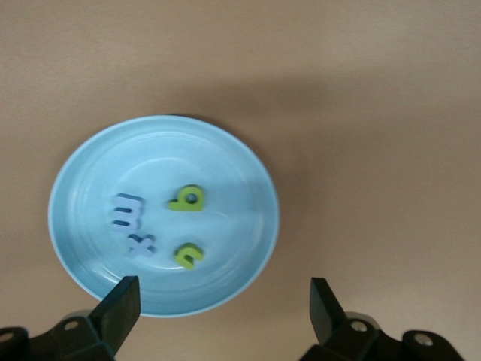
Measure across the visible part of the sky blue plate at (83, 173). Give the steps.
Actual size ≈ 19.8 cm
Opposite edges: (56, 177), (271, 252)
Apparent size = √((271 − 56)² + (252 − 177)²) = 228 px
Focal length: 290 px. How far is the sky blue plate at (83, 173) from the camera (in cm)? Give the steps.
Distance = focal length × actual size / apparent size = 290 × 19.8 / 228 = 25.2 cm
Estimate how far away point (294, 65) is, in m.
0.259
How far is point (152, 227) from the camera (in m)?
0.282
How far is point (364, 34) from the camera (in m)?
0.260
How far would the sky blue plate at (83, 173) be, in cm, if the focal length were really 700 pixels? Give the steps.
Distance = focal length × actual size / apparent size = 700 × 19.8 / 228 = 60.8 cm
